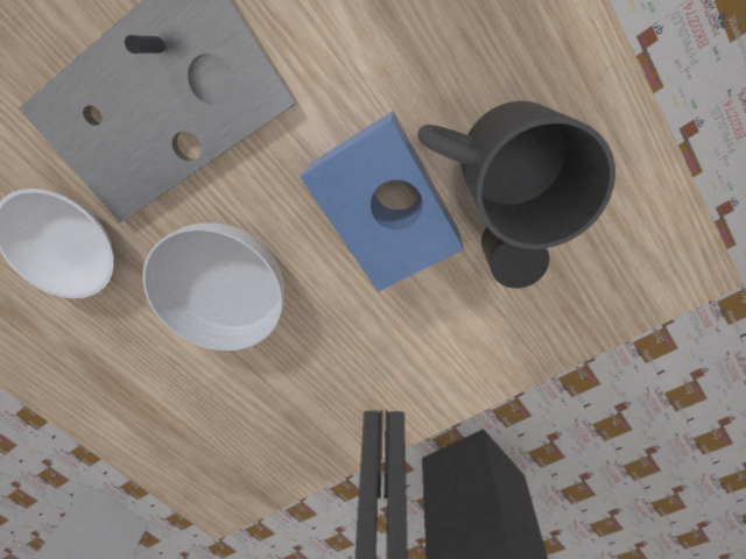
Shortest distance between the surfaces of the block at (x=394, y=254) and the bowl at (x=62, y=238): 6.6 in
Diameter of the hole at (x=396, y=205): 1.4 in
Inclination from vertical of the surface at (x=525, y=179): 90 degrees
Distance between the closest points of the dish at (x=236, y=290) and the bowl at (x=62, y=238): 1.2 in
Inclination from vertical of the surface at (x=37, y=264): 44 degrees
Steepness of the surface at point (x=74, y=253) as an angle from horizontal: 0 degrees
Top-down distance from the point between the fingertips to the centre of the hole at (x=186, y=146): 6.2 in
